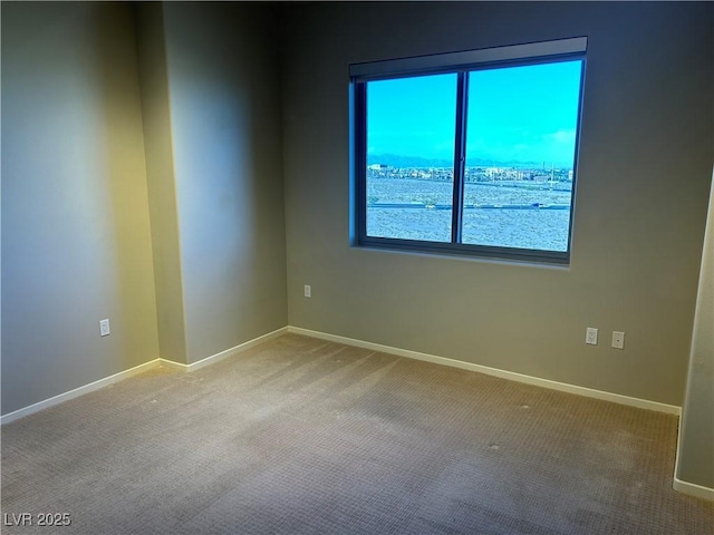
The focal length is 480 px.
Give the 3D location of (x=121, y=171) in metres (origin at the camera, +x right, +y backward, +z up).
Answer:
(-1.52, -3.13, 0.62)

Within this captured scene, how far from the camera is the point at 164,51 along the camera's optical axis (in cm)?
303

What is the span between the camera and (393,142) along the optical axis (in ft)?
12.0

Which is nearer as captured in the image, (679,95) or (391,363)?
(679,95)

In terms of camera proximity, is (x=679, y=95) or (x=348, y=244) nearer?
(x=679, y=95)

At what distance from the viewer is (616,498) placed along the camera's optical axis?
6.81 feet

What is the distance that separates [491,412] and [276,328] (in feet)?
6.58

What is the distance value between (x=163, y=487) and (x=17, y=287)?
1.43 m

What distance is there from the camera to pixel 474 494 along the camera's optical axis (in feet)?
6.93

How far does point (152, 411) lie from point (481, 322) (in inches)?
85.4

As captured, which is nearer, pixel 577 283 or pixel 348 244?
pixel 577 283

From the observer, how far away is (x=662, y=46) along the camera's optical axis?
2.57m

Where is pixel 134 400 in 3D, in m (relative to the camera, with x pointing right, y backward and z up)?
(-1.36, -2.96, -0.81)

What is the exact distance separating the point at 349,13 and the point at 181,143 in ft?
5.04

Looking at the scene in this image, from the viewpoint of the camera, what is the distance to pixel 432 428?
267 cm

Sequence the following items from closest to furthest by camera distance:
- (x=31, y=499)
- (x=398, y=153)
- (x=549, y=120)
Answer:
1. (x=31, y=499)
2. (x=549, y=120)
3. (x=398, y=153)

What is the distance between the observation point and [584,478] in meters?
2.21

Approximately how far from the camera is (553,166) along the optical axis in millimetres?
3068

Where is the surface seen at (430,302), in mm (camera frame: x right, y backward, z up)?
(534, -3541, -257)

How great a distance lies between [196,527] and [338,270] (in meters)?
2.31

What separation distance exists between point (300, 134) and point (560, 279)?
2.24 metres

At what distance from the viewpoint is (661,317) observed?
9.10 ft

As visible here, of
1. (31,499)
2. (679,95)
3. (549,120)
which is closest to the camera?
(31,499)
